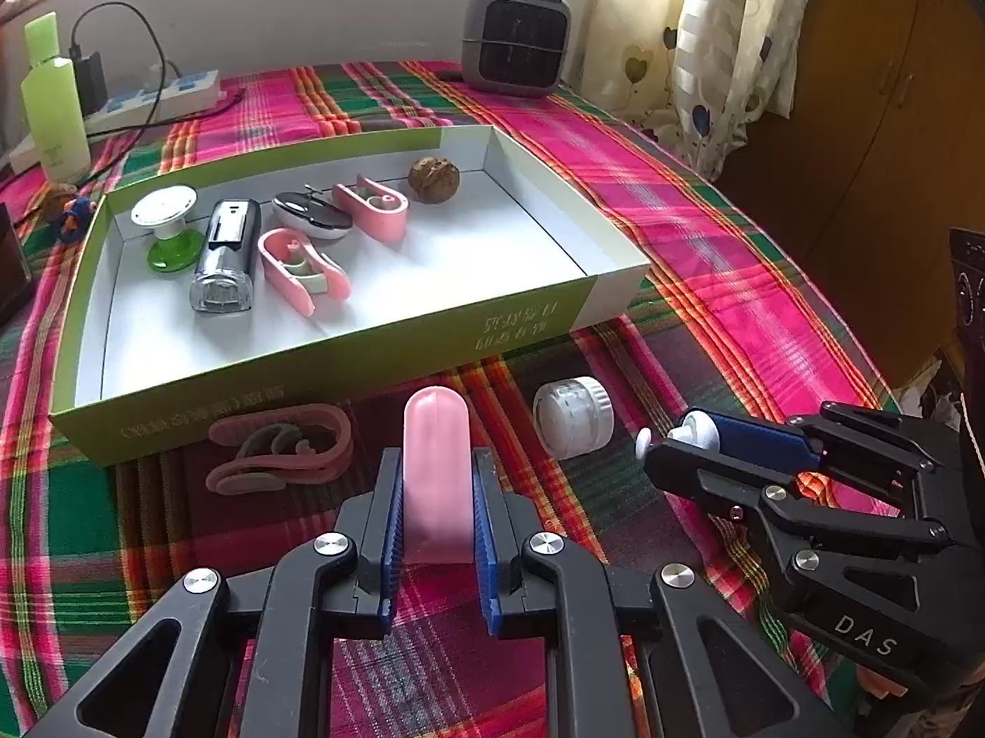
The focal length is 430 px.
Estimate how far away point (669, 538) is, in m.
0.13
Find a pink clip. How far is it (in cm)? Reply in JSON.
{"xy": [279, 449], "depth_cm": 12.6}
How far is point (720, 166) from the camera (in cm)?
78.5
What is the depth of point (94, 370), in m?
0.13
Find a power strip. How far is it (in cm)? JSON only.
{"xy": [183, 99], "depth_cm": 30.9}
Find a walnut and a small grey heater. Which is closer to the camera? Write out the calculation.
Walnut: at (433, 178), depth ≈ 22.1 cm
Small grey heater: at (516, 40), depth ≈ 36.0 cm
Depths: 22.1 < 36.0
Closer to the camera: walnut
